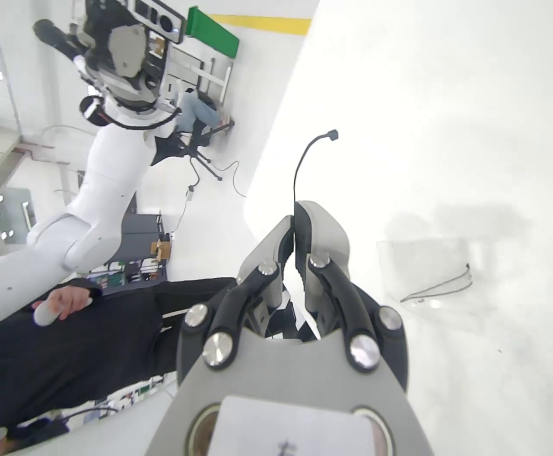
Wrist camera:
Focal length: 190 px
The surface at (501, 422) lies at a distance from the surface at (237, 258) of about 2.069 meters.
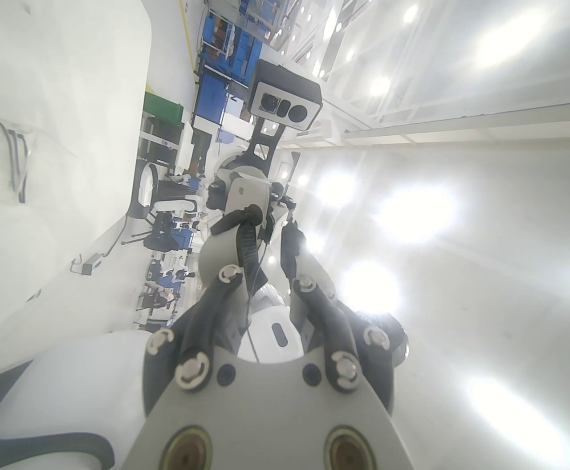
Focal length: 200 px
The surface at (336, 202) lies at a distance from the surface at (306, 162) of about 2.530 meters.
